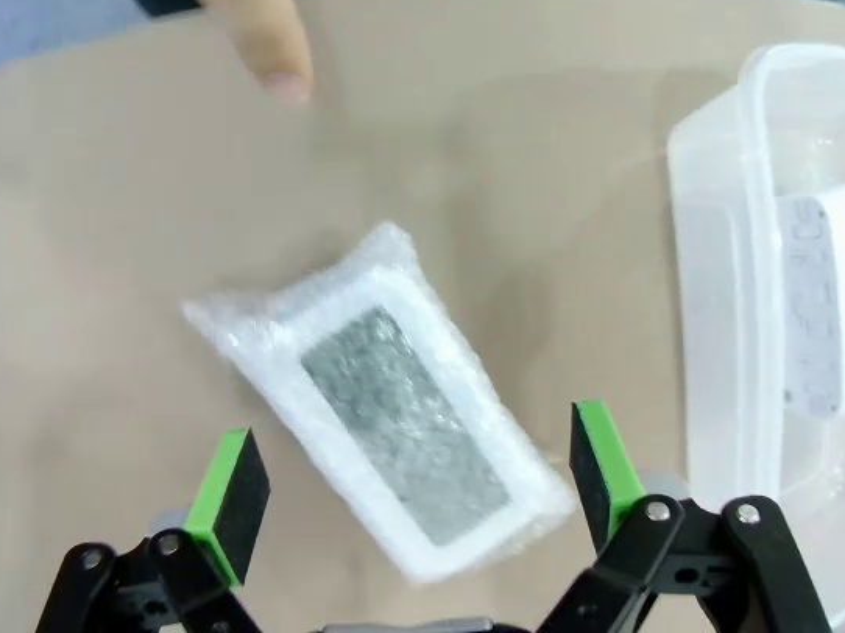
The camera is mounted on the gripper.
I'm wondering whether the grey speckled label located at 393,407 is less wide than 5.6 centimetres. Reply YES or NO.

YES

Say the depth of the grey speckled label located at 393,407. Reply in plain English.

From where the picture was taken, the grey speckled label located at 393,407 is about 0.221 metres away.

